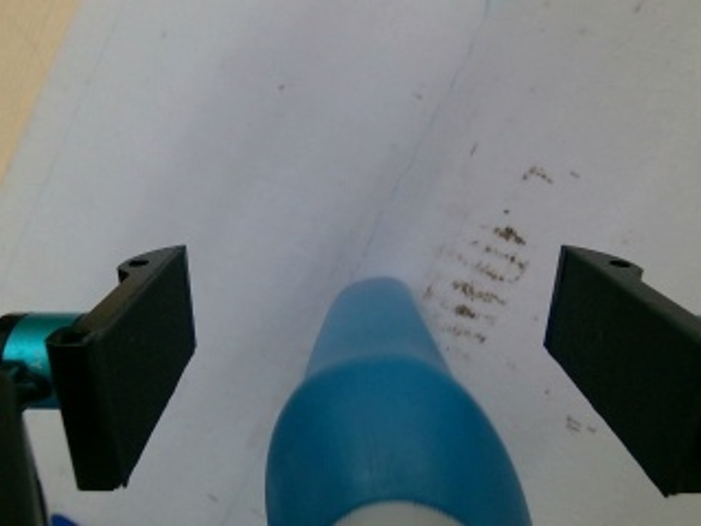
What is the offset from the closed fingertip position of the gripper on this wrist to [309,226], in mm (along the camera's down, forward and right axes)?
(-26, 136, -26)

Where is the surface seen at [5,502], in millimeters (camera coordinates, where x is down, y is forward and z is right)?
(24, 46, -35)

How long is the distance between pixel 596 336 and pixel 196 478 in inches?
9.44

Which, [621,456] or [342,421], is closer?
[342,421]

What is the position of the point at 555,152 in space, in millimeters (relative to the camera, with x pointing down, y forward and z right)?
(-55, 240, 101)

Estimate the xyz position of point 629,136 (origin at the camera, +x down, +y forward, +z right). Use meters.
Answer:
(-0.062, 0.238, 0.137)

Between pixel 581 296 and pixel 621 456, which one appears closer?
pixel 581 296

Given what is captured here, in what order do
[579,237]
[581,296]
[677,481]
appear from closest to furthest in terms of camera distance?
[677,481], [581,296], [579,237]

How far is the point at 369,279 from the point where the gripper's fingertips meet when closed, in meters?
0.13

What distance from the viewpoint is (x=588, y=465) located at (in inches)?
9.82

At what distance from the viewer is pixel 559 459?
25.0cm

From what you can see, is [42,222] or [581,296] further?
[42,222]

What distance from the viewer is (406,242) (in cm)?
24.7

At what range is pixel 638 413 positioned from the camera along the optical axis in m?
0.09

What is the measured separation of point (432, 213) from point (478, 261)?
0.111ft

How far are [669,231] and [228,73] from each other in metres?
0.24

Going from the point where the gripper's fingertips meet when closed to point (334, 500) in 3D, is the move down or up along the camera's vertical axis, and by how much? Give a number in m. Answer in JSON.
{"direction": "down", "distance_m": 0.034}

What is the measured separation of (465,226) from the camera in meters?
0.24

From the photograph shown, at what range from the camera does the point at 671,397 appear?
78 mm

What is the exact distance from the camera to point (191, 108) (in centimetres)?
25.0

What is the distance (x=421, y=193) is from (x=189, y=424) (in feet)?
0.58

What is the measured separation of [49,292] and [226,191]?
0.12 m

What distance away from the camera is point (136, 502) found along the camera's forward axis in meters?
0.27

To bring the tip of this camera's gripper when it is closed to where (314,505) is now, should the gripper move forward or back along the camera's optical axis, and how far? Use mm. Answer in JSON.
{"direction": "back", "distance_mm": 29}

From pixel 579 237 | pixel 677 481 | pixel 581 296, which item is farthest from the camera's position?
pixel 579 237

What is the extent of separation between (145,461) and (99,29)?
0.24 m

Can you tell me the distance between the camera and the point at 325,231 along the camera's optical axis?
24.9 centimetres
